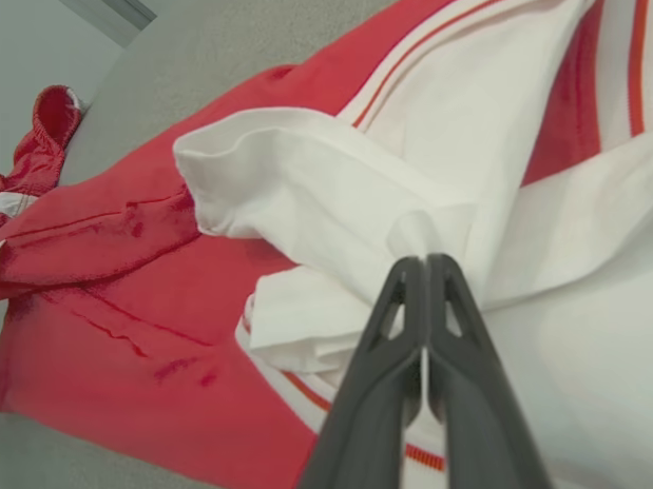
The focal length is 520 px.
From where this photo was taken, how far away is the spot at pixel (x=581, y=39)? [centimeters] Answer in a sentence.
From the lens, the spot at pixel (x=581, y=39) is about 13.9 centimeters away.
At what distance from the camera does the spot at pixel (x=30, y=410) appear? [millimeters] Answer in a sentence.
Seen from the camera, the spot at pixel (x=30, y=410) lies at a depth of 317 millimeters.
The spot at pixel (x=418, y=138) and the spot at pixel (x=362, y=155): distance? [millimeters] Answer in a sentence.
The segment joining the spot at pixel (x=418, y=138) and the spot at pixel (x=362, y=155) has a length of 16 millimeters.
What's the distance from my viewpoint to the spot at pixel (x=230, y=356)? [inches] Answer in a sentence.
From the viewpoint of this photo, the spot at pixel (x=230, y=356) is 7.8 inches away.
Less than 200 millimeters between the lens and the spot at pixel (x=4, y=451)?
no
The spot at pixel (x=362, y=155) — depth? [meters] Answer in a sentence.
The distance between the lens and the spot at pixel (x=362, y=155) is 0.142 meters.
